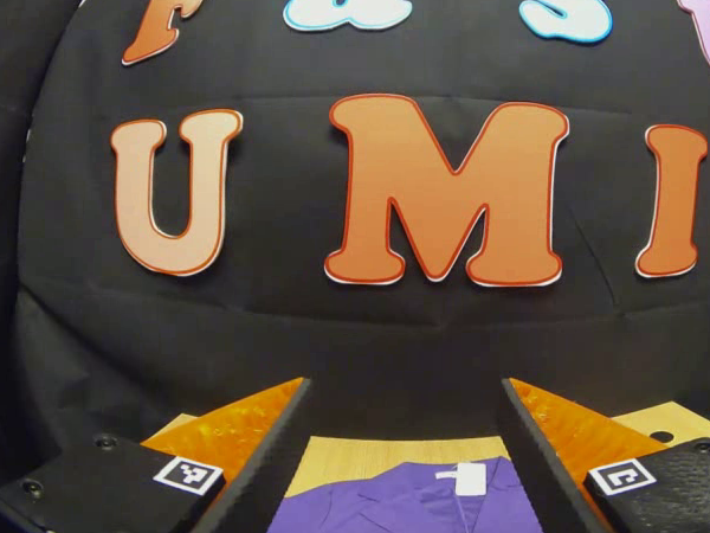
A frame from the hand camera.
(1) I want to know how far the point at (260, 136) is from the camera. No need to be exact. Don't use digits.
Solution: Twenty-four inches
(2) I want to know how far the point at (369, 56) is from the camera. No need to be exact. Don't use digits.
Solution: Twenty-two inches
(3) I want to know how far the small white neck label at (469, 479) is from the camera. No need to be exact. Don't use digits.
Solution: Twenty-two inches
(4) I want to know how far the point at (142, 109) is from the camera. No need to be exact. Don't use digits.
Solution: Twenty-five inches
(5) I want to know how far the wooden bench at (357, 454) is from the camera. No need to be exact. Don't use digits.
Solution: Twenty-six inches
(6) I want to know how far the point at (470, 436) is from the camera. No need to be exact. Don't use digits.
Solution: Twenty-seven inches
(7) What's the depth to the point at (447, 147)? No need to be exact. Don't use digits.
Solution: Twenty-two inches
